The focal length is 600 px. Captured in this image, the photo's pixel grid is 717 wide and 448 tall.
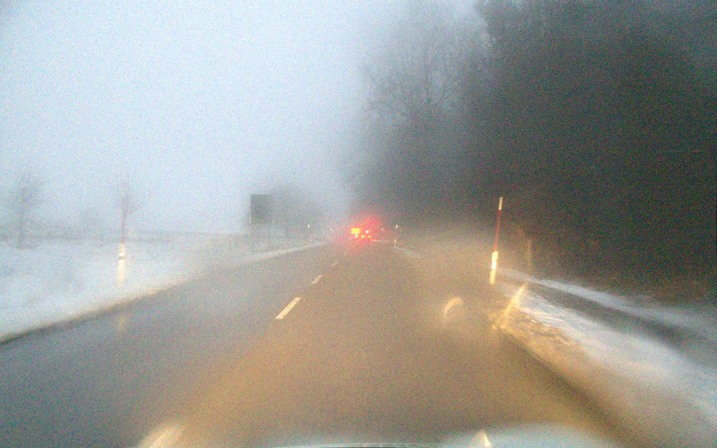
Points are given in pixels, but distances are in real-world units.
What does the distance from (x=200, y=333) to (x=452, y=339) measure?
11.5 ft

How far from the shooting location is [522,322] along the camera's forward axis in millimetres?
9061

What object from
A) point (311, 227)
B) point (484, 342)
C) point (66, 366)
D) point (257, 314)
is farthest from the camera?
point (311, 227)

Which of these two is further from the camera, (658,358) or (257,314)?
(257,314)

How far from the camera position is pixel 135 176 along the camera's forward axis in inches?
565

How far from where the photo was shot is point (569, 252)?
88.3 feet

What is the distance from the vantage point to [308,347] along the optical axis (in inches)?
298

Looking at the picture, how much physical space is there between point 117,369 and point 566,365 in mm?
4872

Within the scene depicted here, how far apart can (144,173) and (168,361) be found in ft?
28.1

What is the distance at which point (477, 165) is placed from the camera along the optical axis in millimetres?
28353

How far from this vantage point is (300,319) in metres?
9.88

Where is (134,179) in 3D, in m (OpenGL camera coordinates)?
(-5.45, 0.92, -14.31)

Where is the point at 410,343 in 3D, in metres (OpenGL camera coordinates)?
(0.61, -1.55, -7.94)

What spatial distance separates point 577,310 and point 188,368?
8.45 meters

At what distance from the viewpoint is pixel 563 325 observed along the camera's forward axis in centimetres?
889

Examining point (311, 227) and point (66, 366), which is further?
point (311, 227)

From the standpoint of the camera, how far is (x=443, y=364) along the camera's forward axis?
21.9ft

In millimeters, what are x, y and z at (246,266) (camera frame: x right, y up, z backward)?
(-4546, -1676, -23294)

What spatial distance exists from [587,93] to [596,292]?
5.95 m

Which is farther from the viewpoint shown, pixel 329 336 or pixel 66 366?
pixel 329 336

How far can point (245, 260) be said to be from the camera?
84.8 feet

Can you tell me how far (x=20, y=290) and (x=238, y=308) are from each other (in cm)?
647

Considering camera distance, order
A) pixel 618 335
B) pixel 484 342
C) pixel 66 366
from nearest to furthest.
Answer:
pixel 66 366 < pixel 484 342 < pixel 618 335
